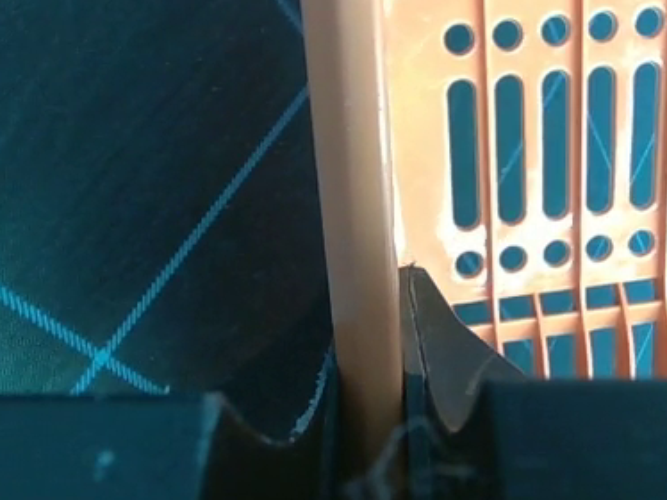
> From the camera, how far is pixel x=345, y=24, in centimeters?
The camera sees pixel x=345, y=24 at a depth of 7.6 cm.
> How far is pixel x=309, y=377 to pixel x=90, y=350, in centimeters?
The segment joining pixel x=309, y=377 and pixel x=90, y=350 has a length of 11.3 cm.
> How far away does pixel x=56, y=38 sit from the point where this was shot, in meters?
Measured from the camera, pixel x=56, y=38 is 0.164 m away.
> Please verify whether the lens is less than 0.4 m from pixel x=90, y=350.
Yep
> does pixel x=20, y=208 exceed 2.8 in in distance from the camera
Yep
